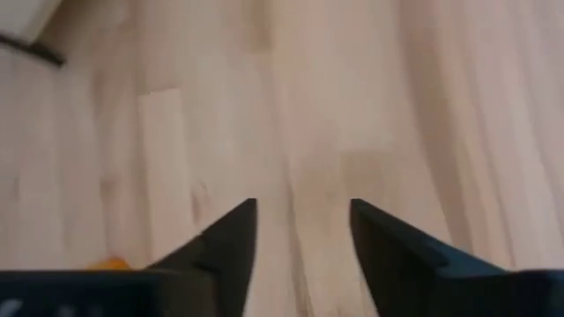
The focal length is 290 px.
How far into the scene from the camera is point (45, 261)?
279 mm

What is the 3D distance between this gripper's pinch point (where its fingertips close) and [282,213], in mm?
143

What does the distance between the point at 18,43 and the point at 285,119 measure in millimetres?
244

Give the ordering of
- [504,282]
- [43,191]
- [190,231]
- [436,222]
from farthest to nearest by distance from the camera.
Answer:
[43,191], [190,231], [436,222], [504,282]

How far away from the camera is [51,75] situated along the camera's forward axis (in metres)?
0.291

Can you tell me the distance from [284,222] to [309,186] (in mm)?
38

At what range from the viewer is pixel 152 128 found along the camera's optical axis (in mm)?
271

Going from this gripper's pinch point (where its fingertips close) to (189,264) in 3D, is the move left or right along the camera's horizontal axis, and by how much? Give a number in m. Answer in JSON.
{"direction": "left", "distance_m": 0.029}

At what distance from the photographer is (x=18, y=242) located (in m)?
0.284

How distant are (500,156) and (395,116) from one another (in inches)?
3.45

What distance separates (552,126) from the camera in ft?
0.736

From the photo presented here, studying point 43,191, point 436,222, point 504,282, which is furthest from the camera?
point 43,191

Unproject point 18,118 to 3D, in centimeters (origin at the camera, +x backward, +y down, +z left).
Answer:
(-29.3, -4.3, 27.0)

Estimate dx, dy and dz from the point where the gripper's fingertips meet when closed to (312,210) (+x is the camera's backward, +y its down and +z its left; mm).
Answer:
(-137, 25, -17)

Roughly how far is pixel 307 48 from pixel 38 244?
1.059 ft

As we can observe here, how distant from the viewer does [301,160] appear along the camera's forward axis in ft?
0.819

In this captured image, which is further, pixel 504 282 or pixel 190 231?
pixel 190 231

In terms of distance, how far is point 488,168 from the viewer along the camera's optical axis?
0.229 m

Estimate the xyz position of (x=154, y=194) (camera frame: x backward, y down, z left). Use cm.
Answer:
(-26.7, 3.2, 11.7)

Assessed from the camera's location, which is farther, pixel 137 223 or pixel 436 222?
pixel 137 223

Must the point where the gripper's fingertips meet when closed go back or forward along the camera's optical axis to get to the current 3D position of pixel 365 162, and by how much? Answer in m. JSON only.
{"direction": "forward", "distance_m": 0.133}

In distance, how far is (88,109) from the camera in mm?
282

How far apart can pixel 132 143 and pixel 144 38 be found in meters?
0.104

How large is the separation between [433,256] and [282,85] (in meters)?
0.214

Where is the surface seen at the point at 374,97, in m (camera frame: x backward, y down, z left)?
(-0.245, -0.054, -0.080)

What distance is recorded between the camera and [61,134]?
11.23 inches
